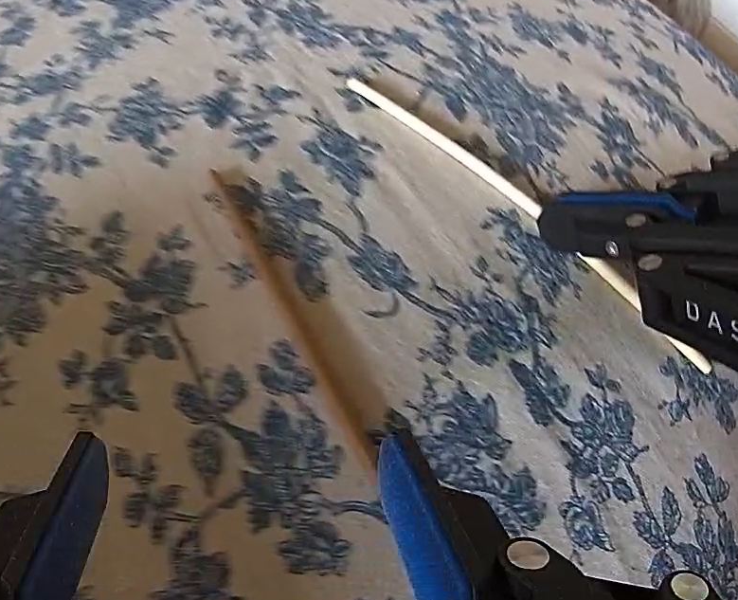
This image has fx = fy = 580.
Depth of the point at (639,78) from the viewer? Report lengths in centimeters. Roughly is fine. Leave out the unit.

30

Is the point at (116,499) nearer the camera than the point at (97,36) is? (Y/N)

Y.

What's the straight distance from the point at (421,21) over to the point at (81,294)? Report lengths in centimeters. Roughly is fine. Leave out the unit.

23

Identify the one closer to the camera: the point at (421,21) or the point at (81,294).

point at (81,294)

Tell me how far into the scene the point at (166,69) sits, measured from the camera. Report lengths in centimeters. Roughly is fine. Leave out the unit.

25

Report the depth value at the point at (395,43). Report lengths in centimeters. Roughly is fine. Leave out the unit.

28

